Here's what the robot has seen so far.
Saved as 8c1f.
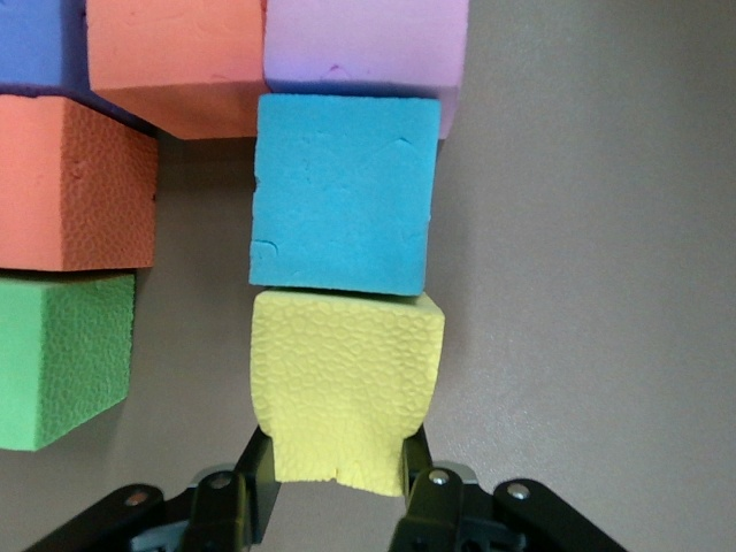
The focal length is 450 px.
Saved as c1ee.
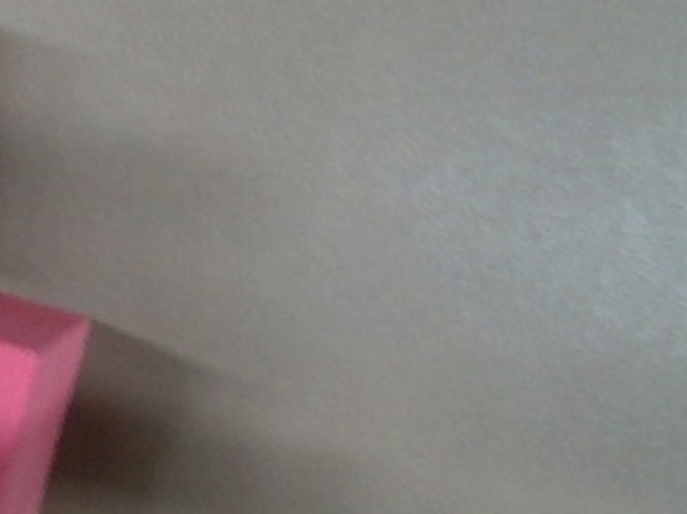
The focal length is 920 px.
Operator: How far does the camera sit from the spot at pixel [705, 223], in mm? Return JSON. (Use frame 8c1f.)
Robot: {"answer_mm": 187}
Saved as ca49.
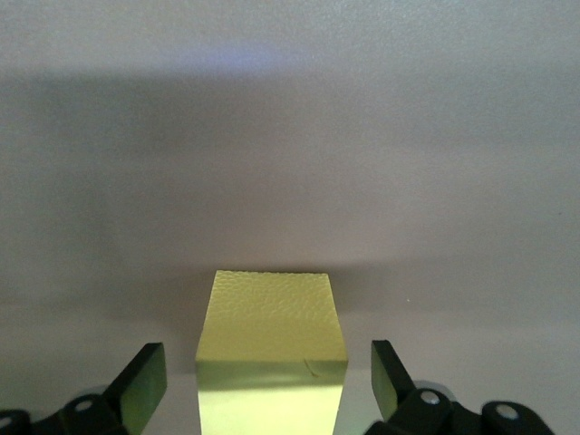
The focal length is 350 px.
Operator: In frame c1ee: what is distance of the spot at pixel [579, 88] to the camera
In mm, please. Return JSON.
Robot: {"answer_mm": 244}
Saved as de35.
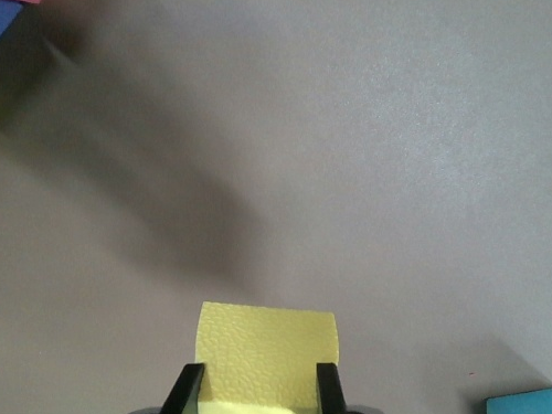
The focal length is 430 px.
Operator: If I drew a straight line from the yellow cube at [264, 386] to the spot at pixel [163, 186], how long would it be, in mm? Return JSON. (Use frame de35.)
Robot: {"answer_mm": 169}
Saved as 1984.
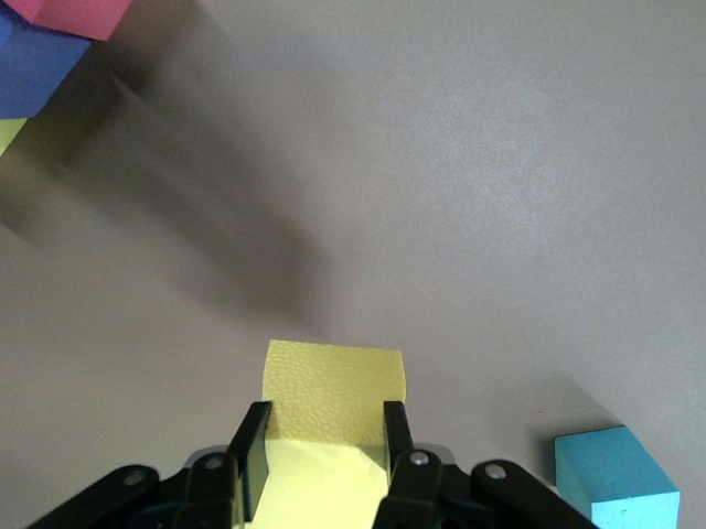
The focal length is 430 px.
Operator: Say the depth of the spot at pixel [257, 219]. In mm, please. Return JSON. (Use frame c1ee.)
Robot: {"answer_mm": 239}
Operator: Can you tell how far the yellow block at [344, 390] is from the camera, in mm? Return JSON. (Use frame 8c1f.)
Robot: {"answer_mm": 134}
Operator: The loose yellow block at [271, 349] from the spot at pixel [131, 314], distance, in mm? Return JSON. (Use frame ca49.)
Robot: {"answer_mm": 98}
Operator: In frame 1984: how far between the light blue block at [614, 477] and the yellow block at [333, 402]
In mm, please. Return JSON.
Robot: {"answer_mm": 262}
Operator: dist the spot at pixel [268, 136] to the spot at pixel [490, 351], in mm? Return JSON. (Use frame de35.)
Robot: {"answer_mm": 235}
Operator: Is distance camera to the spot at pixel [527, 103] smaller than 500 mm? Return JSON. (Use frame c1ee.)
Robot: {"answer": true}
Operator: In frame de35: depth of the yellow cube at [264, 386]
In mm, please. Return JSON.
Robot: {"answer_mm": 147}
